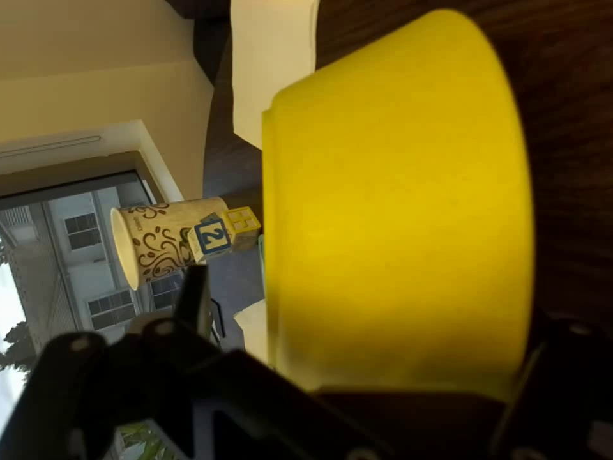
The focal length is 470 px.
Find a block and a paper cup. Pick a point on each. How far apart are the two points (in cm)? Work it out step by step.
Block: pixel (209, 241), depth ≈ 43.7 cm
Paper cup: pixel (149, 227), depth ≈ 45.7 cm
Difference across the image ≈ 6.1 cm
Depth difference = 45.7 - 43.7 = 2.0 cm
Total distance = √(difference across the image² + depth difference²) = √(6.1² + 2.0²) = 6.4 cm
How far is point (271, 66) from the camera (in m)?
0.36
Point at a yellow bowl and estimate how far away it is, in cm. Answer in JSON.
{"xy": [399, 238], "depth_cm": 12.8}
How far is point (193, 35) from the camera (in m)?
1.71
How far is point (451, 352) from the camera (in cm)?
12.7
